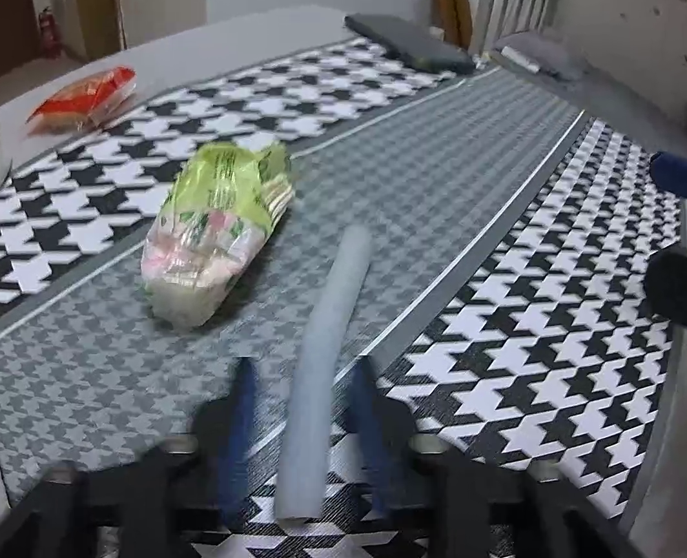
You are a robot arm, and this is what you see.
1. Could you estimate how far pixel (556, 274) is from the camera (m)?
Pixel (556, 274) sits about 0.181 metres away.
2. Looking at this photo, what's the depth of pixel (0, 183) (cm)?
Roughly 17.7 centimetres.
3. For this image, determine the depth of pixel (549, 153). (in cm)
Approximately 26.0 centimetres.
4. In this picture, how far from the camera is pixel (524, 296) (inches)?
Approximately 6.7 inches.
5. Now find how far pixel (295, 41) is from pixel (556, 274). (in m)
They're about 0.330 metres apart.
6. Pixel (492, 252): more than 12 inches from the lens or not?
no
